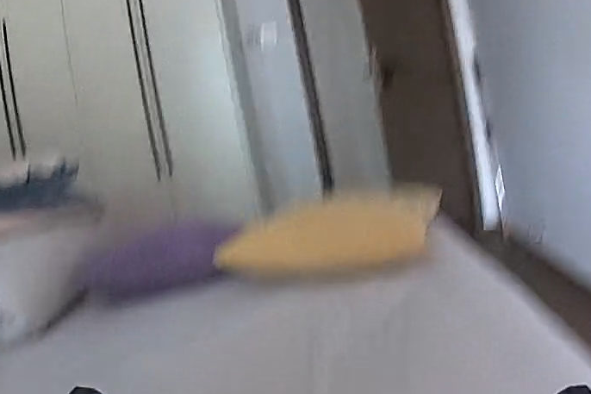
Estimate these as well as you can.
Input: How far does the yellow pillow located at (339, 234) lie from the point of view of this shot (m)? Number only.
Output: 1.069
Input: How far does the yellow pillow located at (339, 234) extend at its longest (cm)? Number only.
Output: 42.0
